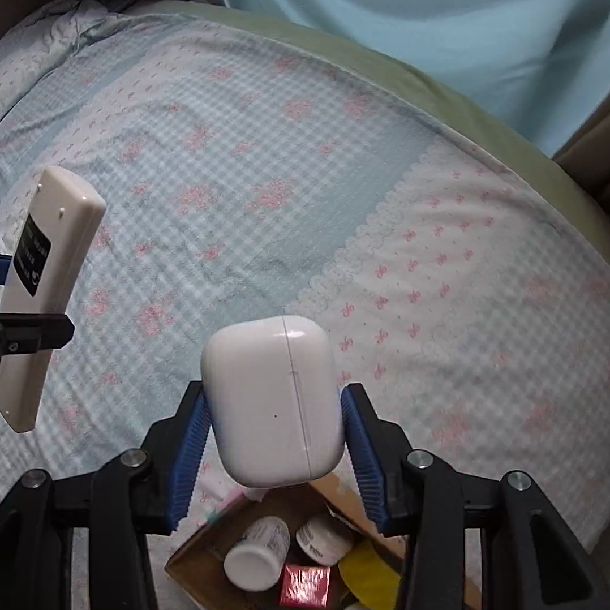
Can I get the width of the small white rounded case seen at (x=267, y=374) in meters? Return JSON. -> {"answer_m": 0.042}
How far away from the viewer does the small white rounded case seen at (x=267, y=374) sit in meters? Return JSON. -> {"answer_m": 0.109}
